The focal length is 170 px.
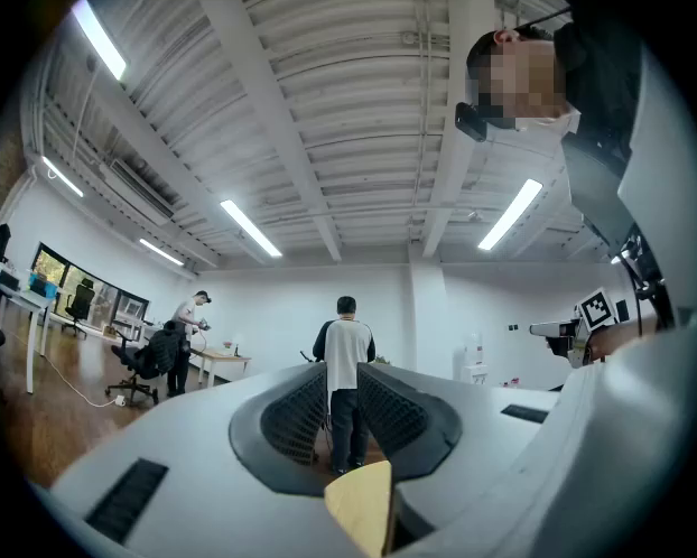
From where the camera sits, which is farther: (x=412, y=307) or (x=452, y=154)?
(x=412, y=307)

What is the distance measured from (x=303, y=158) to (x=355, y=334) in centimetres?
175.6

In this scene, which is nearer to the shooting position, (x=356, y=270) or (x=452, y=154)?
(x=452, y=154)

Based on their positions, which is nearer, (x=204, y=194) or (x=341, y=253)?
(x=204, y=194)

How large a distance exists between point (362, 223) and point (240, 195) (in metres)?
1.892

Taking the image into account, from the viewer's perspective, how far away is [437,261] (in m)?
2.651

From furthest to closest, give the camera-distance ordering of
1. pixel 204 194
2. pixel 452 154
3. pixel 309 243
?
1. pixel 309 243
2. pixel 204 194
3. pixel 452 154

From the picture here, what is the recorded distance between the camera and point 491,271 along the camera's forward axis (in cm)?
253.4

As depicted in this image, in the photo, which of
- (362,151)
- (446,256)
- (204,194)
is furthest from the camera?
(446,256)

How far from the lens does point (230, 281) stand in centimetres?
353.5

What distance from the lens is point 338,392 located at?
3.707 feet

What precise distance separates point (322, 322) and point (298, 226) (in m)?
1.674

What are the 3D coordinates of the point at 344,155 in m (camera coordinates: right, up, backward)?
(-0.037, 1.325, -1.568)

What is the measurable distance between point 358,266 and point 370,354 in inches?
74.25

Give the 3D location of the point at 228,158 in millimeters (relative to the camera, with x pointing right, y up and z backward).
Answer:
(-1439, 1437, -1499)

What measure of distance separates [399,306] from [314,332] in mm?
1484

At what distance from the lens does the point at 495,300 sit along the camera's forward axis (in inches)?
93.00

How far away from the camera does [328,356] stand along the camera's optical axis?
1223 millimetres

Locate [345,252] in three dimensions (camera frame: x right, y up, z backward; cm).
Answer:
(-5.2, 49.4, -314.2)

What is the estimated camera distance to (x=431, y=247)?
243.5 cm

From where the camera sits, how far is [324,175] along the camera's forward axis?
1819 mm

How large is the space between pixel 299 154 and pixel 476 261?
10.385 feet

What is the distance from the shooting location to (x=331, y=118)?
1.192 meters
